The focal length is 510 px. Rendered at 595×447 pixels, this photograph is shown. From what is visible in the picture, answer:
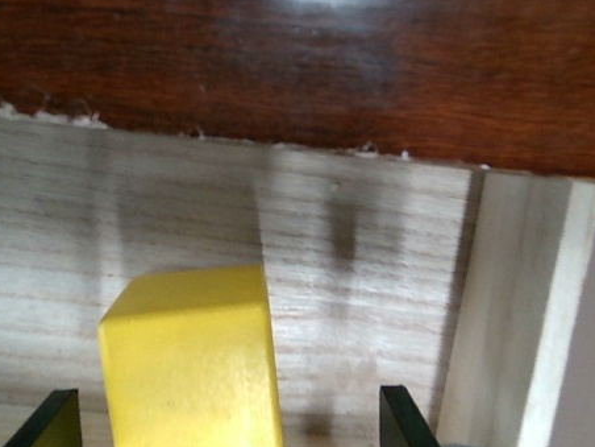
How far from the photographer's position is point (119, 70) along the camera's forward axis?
9.6 cm

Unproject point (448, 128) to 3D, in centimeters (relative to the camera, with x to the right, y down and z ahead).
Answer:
(3.0, -1.9, 10.4)

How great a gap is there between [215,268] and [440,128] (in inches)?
4.47

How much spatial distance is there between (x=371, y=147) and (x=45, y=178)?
0.439ft

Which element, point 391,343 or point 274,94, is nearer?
point 274,94

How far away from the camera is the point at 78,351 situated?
0.193 metres

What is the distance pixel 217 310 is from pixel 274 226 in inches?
2.17

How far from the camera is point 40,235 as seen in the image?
0.185m

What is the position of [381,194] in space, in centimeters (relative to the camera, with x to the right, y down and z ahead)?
(3.1, -1.1, 19.6)

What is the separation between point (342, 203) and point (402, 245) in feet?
0.094

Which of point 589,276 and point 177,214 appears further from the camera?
point 589,276

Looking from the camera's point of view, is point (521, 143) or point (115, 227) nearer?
point (521, 143)

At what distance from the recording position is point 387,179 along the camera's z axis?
7.70 inches

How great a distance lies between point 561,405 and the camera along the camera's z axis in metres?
0.227

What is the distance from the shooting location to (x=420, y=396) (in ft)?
0.690

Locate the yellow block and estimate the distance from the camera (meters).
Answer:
(191, 373), 0.146 meters

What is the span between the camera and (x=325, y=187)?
0.635ft

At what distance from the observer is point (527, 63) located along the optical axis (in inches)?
4.10
